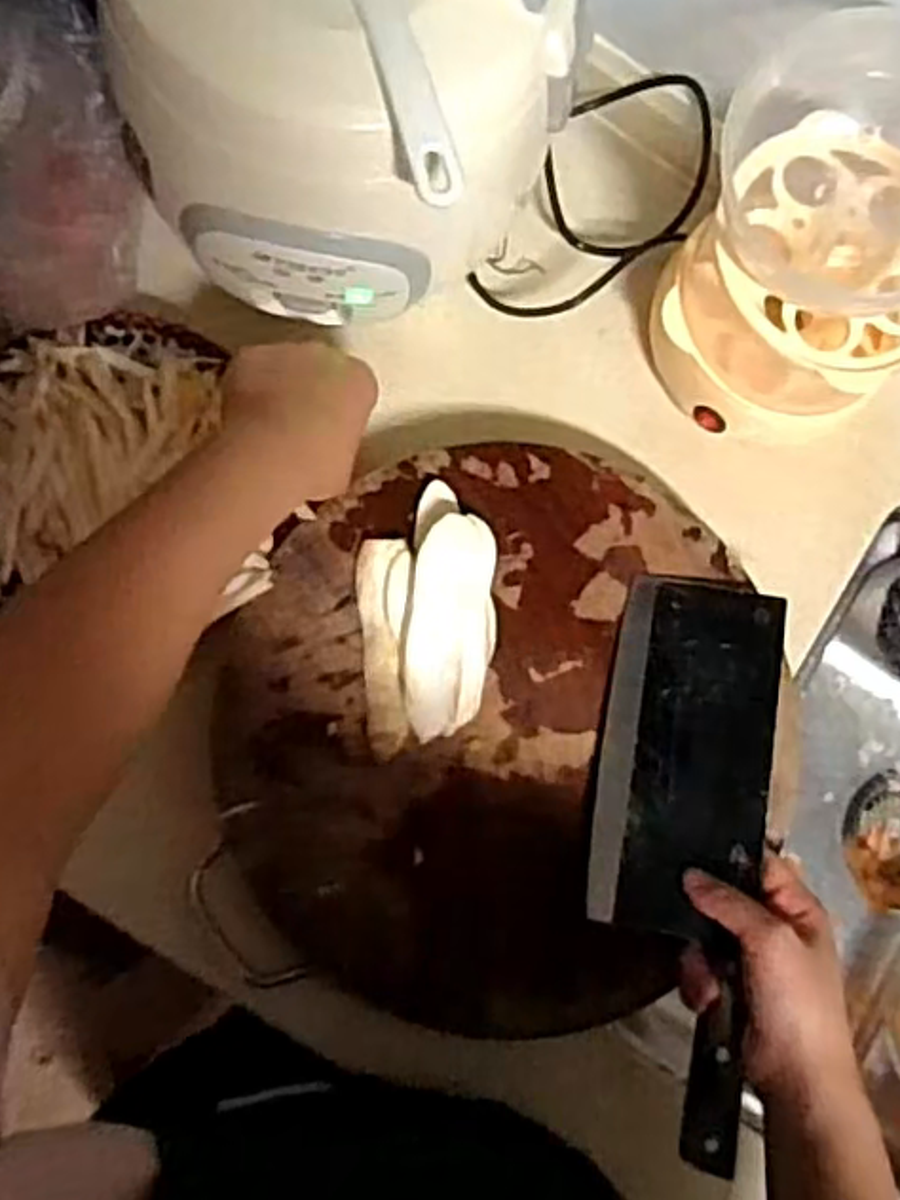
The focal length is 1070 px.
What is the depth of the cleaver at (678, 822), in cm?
56.8
